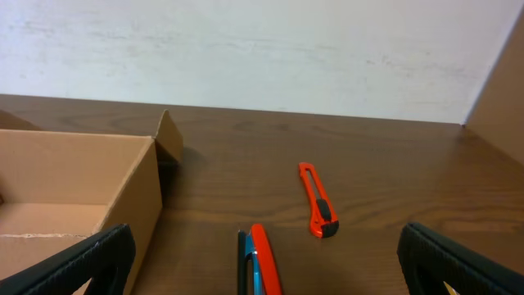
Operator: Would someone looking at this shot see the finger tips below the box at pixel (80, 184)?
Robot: Yes
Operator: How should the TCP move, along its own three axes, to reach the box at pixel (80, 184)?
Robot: 21.1 centimeters left, then 9.8 centimeters down, then 18.9 centimeters forward
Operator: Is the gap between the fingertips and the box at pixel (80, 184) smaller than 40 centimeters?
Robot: Yes
